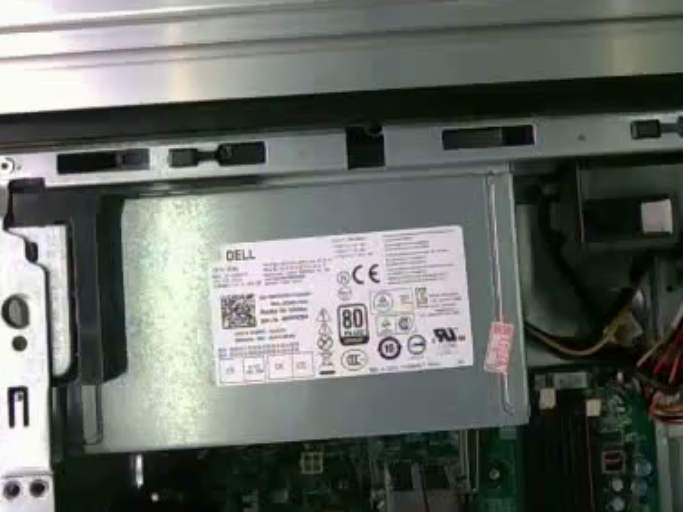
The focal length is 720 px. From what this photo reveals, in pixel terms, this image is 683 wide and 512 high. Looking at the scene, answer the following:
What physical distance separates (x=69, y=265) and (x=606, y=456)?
0.269 meters

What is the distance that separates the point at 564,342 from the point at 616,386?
39 mm

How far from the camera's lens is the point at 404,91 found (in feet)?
0.675

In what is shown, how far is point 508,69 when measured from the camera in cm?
37.3

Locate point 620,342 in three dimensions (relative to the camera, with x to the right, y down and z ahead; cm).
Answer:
(13.9, 4.3, 35.2)

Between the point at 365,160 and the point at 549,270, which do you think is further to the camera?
the point at 549,270

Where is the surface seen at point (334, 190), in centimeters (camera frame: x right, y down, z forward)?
(-0.2, -2.0, 21.6)

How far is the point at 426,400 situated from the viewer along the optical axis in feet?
0.711

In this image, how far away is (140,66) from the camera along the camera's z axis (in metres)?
0.378

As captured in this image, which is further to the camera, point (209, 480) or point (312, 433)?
point (209, 480)

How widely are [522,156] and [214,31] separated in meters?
0.227

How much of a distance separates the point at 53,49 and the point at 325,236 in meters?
0.243

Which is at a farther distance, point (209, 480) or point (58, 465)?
point (209, 480)

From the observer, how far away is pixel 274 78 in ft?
1.235

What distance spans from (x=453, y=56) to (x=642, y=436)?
21.7 centimetres

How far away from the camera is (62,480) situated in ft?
0.695

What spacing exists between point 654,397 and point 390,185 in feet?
0.629

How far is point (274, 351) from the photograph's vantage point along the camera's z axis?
218mm

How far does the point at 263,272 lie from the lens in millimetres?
218

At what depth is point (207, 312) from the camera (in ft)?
0.715

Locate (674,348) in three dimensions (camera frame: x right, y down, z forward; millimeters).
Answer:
(148, 41, 312)
